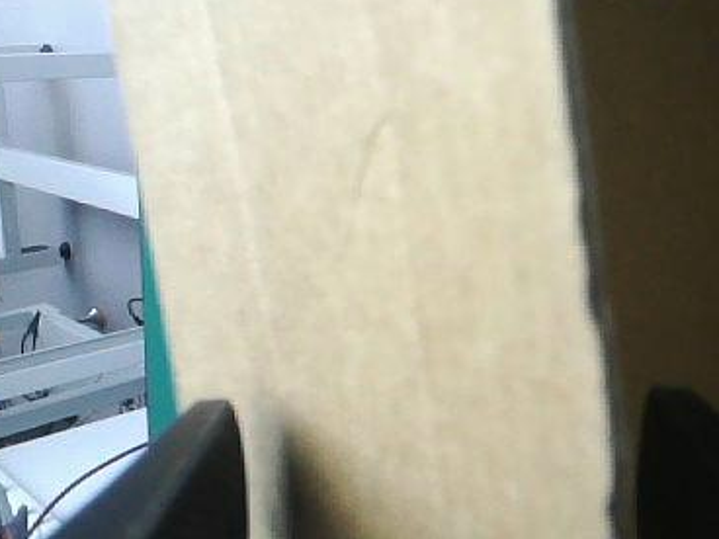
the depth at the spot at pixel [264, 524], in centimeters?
The camera is 13.1 cm from the spot at pixel [264, 524].
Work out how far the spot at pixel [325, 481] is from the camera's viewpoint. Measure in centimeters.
Roughly 11.7 cm.
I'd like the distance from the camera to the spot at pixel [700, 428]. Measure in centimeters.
Depth: 10.2 cm.
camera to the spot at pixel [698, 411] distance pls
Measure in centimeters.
10.7 cm from the camera.
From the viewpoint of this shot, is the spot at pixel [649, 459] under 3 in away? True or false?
false
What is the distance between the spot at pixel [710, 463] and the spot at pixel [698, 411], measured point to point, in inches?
The distance is about 0.5 in.
